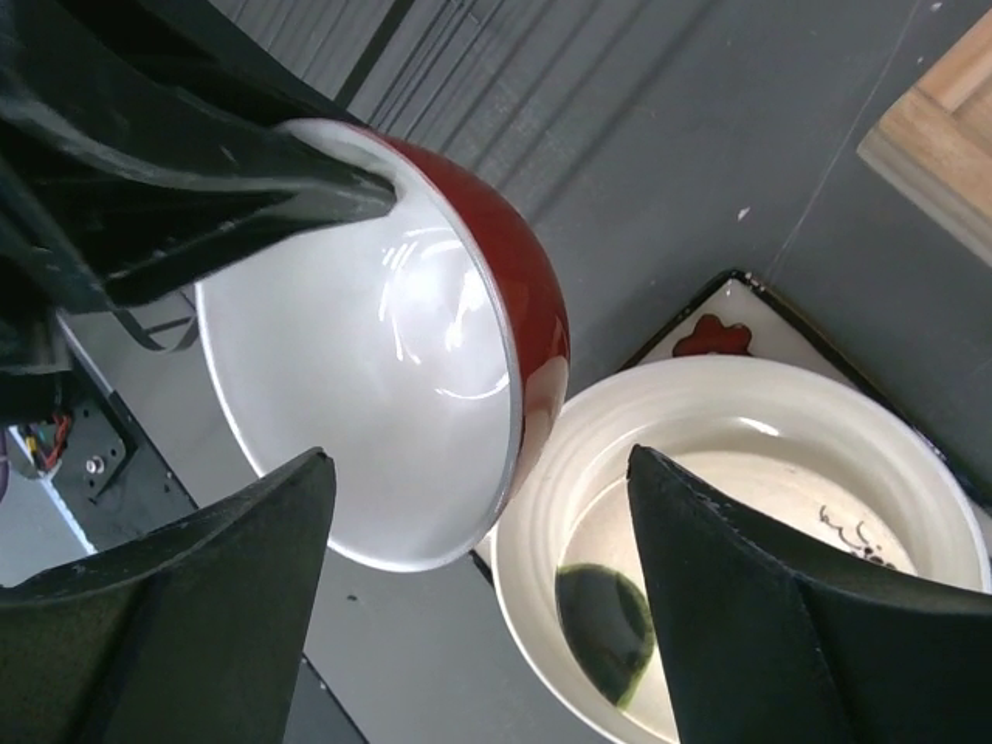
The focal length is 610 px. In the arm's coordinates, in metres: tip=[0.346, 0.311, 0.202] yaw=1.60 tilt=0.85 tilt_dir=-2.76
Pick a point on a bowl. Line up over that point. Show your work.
Bowl: at (394, 341)
Spot straight below the gripper: (586, 401)
Offset right in the image ≈ -0.048 m
Offset up in the image ≈ 0.026 m
Image right, in the arm's axes = (cos(yaw), sin(yaw)) = (cos(1.60), sin(1.60)) = (-0.029, 1.000)
Image up, in the arm's axes = (-sin(yaw), cos(yaw)) = (-1.000, -0.029)
Move = offset right · image right + offset up · image up = -0.048 · (-0.029, 1.000) + 0.026 · (-1.000, -0.029) = (-0.025, -0.049) m
New position = tip + move = (0.346, 0.311) + (-0.025, -0.049) = (0.321, 0.262) m
Length of the move = √((-0.025)² + (-0.049)²) = 0.055 m
Already lined up (within 0.02 m)? 0.055 ≥ 0.02, so no
